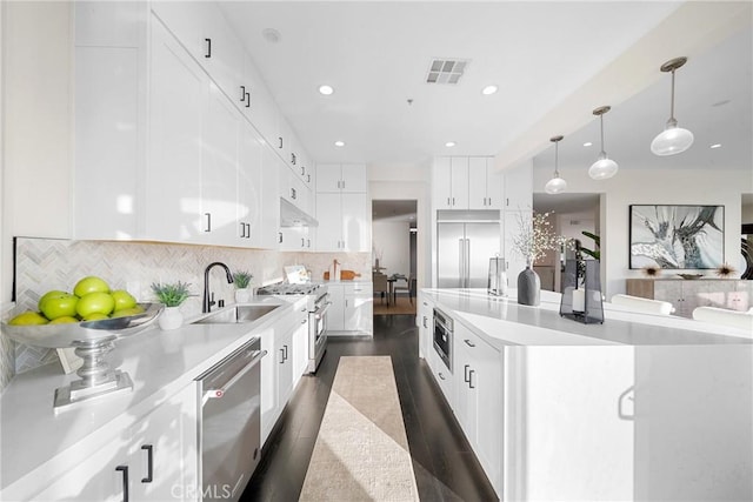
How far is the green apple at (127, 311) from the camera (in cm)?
98.8
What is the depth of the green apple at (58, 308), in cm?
92.0
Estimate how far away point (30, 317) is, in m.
0.873
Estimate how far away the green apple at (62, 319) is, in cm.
89.8
